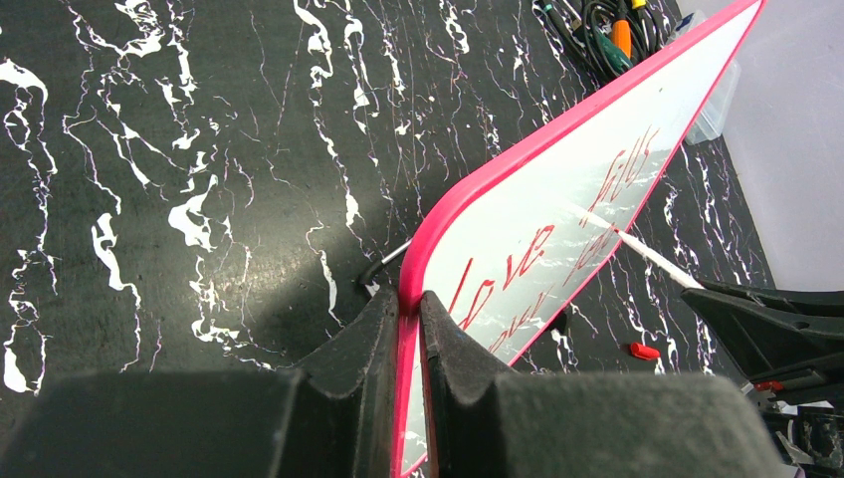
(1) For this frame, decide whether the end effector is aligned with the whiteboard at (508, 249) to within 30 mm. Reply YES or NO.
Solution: NO
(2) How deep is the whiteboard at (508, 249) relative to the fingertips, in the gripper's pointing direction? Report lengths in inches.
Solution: Roughly 1.4 in ahead of the tips.
